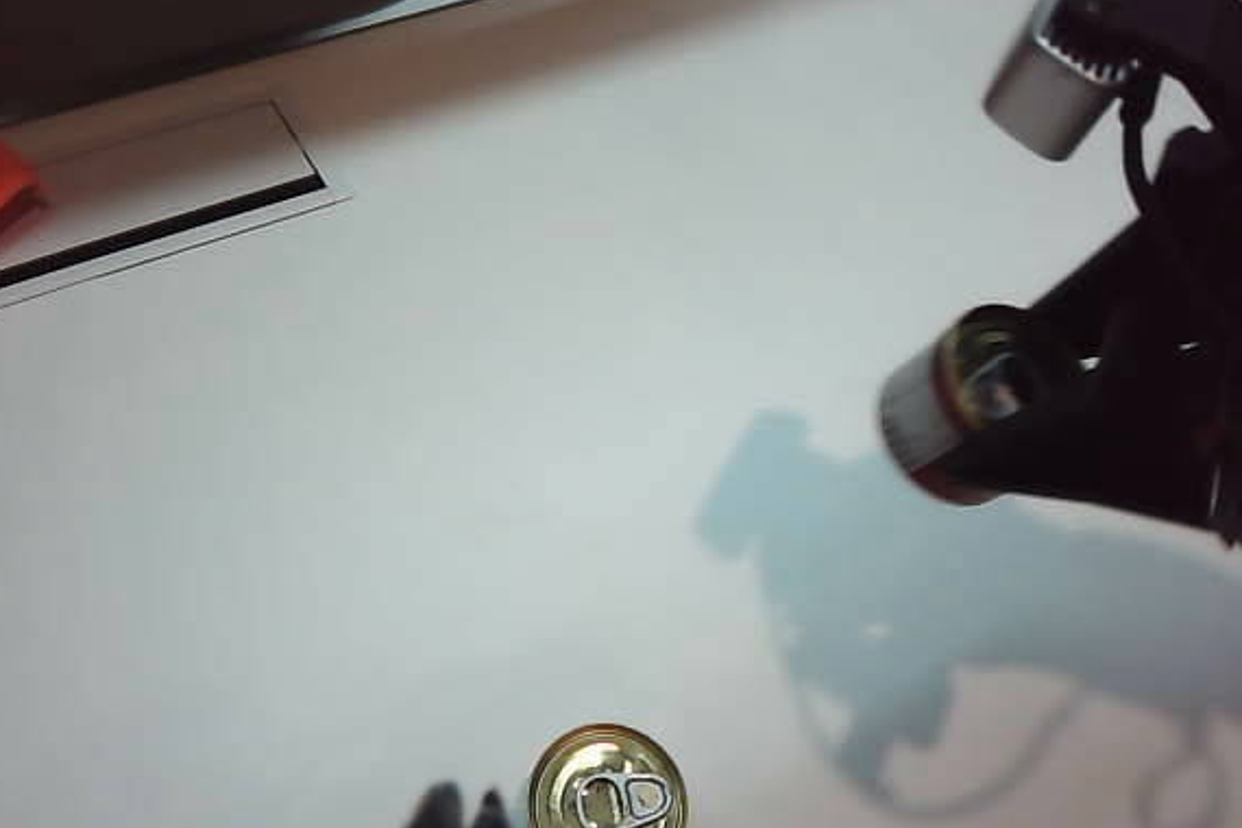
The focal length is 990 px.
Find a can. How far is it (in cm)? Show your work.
Pixel: (609, 813)
Endpoints: (528, 817), (687, 817)
Size in pixels = 687 − 528 = 159 px
Physical size ≈ 4.9 cm
Distance from the camera = focal length × physical size / size in pixels = 990 × 4.9 / 159 = 30.5 cm
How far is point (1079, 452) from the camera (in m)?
0.271
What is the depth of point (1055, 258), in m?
0.557
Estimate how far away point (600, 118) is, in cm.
62.9
